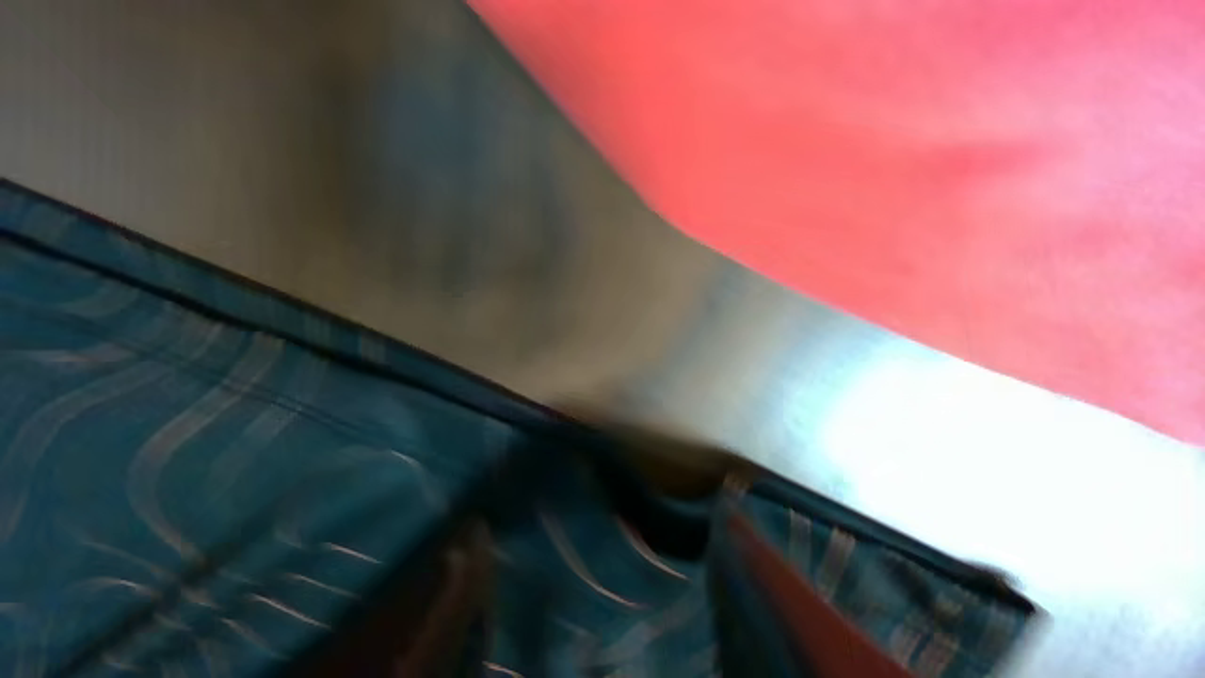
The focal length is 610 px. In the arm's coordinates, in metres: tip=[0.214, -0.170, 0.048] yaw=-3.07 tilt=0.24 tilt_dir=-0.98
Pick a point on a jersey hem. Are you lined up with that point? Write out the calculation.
Jersey hem: pixel (377, 364)
Spot straight below the gripper: (627, 425)
Gap right in the image ≈ -0.065 m
Gap up in the image ≈ 0.014 m
Image right, in the arm's axes = (cos(yaw), sin(yaw)) = (cos(-3.07), sin(-3.07)) = (-0.997, -0.072)
Image up, in the arm's axes = (-sin(yaw), cos(yaw)) = (0.072, -0.997)
Move = gap right × image right + gap up × image up = -0.065 × (-0.997, -0.072) + 0.014 × (0.072, -0.997) = (0.066, -0.009) m
Goal = tip + move = (0.214, -0.170) + (0.066, -0.009) = (0.280, -0.179) m
Length of the move = √(0.066² + (-0.009)²) = 0.067 m
Lined up (within 0.02 m)? 0.067 ≥ 0.02, so no
